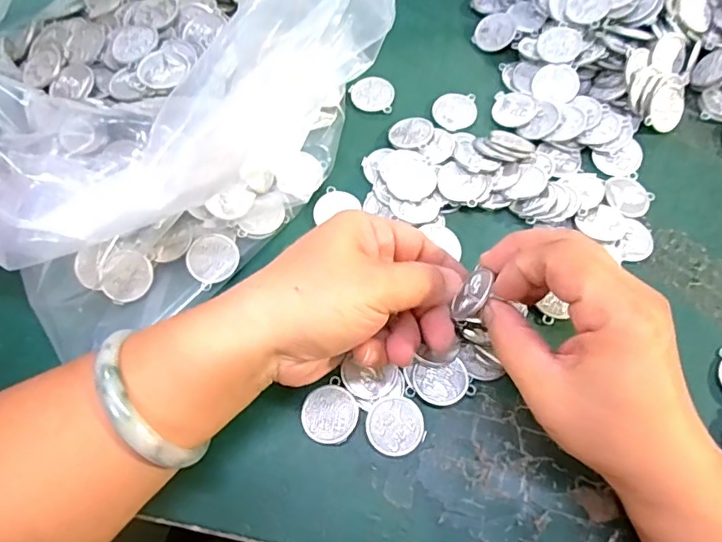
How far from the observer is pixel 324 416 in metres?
0.28

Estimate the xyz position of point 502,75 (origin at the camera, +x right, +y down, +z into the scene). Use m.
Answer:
(0.100, -0.138, 0.375)

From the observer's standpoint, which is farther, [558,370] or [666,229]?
[666,229]

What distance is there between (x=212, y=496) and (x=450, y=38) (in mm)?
340

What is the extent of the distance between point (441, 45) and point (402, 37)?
3.0 centimetres

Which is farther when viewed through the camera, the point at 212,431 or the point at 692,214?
the point at 692,214

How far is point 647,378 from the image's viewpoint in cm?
20.2

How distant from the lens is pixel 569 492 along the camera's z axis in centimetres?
26.2

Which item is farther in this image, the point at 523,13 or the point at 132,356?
the point at 523,13

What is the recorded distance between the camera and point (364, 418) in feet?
0.91

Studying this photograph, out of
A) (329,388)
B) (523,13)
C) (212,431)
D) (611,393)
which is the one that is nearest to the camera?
(611,393)

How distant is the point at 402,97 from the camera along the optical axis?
0.37 meters

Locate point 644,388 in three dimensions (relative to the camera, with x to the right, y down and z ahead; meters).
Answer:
(0.108, 0.045, 0.201)

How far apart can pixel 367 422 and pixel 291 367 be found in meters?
0.06

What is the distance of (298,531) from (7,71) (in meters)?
0.32

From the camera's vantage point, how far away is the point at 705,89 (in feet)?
1.17

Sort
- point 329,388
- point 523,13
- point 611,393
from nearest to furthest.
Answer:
point 611,393, point 329,388, point 523,13

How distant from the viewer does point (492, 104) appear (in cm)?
36.4

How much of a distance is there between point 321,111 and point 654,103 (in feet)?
0.71

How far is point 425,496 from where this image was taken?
26.4cm

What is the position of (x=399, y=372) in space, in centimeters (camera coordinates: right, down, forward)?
(2.1, 5.4, 28.4)

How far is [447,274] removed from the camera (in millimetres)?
261

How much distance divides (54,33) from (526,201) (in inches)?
12.59
